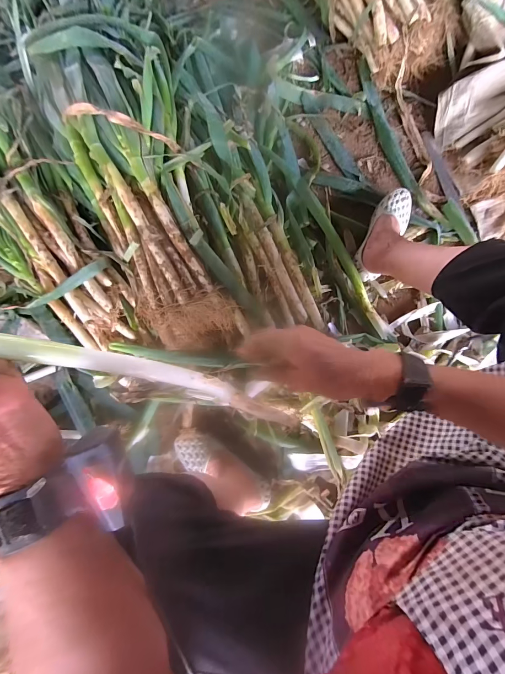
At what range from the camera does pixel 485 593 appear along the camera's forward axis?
0.649 ft

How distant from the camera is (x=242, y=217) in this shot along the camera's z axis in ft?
2.500

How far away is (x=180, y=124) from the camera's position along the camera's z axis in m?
0.767

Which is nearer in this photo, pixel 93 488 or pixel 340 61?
pixel 93 488

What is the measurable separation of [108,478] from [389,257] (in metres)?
0.660

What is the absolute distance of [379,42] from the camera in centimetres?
77.2

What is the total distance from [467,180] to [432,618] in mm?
929

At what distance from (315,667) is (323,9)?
1.339 metres

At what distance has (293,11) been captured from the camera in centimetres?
90.2

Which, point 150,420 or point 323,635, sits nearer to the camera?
point 323,635

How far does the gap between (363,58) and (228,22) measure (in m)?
0.413

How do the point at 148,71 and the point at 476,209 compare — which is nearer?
the point at 148,71

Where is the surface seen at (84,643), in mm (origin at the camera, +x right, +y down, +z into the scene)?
(-112, 203, 205)

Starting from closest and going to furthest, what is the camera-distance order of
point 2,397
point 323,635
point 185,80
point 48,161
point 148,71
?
point 2,397, point 323,635, point 148,71, point 48,161, point 185,80

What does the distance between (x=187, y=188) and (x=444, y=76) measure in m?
0.764

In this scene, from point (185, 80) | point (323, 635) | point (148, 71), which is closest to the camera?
point (323, 635)

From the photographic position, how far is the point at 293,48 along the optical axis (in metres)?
0.857

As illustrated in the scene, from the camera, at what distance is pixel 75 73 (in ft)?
2.322

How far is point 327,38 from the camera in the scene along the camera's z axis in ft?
2.965

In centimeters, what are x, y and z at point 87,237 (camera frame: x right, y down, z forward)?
(-39.9, -24.1, 74.5)

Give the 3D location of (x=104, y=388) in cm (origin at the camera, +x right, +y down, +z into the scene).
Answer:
(-36.8, 12.7, 76.7)

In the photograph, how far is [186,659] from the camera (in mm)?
256

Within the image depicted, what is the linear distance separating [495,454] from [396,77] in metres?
0.945
